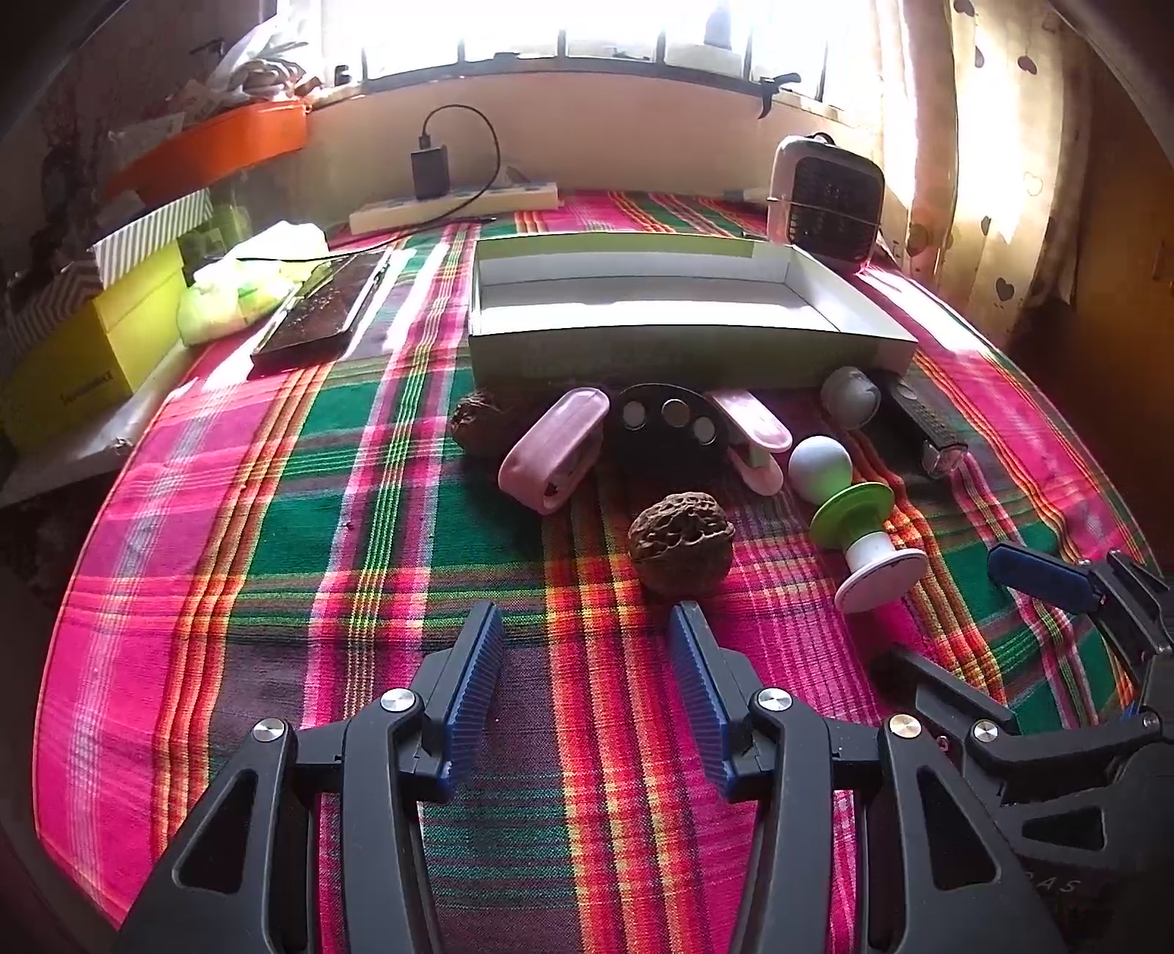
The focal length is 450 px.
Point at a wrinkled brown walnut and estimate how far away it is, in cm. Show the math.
Pixel: (682, 541)
Endpoints: (638, 574), (727, 520)
Span in pixels = sqrt((727 - 638)^2 + (574 - 520)^2) = 104 px
Real span ≈ 3.0 cm
Distance from the camera = focal length * real span / span in pixels = 450 * 3.0 / 104 = 13.0 cm
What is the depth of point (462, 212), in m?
0.435
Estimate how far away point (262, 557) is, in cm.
13.8
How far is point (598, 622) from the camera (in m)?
0.127
